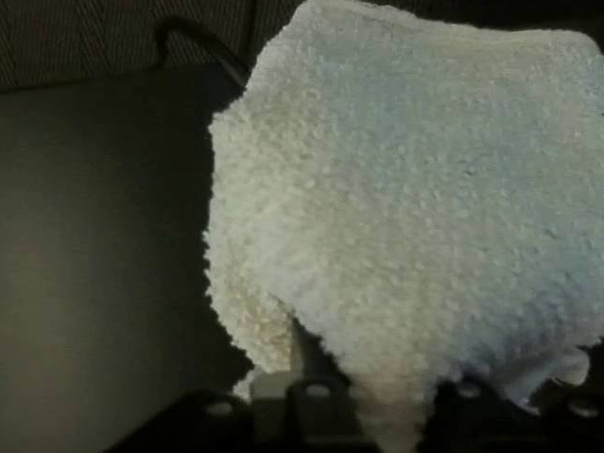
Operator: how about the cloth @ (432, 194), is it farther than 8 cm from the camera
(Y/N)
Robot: Y
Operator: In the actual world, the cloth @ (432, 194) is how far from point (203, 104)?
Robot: Around 22.7 cm.
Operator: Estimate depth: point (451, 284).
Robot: The depth is 14.2 cm.
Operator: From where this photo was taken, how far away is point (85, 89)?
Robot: 36.0 cm from the camera.
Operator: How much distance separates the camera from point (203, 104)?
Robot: That's 35.7 cm.
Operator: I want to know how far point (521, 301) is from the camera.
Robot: It's 14.4 cm away.
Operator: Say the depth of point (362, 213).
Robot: Somewhere near 14.8 cm.
